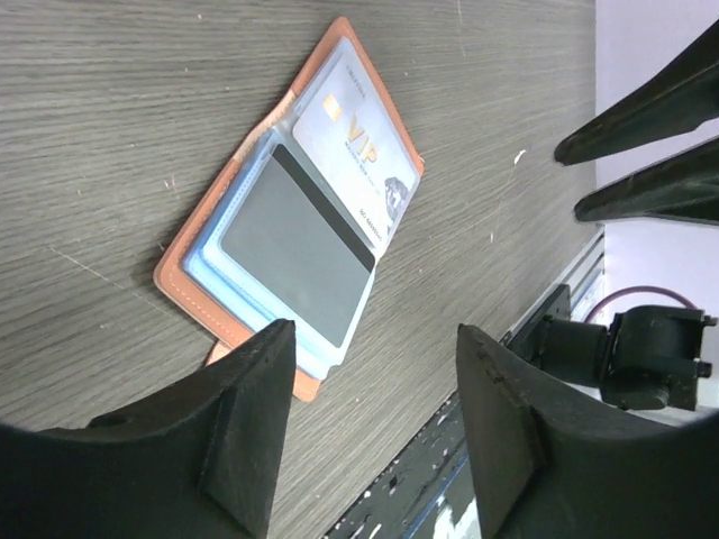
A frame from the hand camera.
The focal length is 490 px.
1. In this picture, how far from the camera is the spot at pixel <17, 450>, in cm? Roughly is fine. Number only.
4
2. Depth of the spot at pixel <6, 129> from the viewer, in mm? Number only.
138
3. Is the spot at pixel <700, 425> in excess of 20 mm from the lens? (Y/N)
Y
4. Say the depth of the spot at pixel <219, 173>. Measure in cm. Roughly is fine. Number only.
19
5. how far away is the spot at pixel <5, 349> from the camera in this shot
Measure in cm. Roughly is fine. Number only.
14
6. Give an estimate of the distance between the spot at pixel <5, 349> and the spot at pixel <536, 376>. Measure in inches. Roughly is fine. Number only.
6
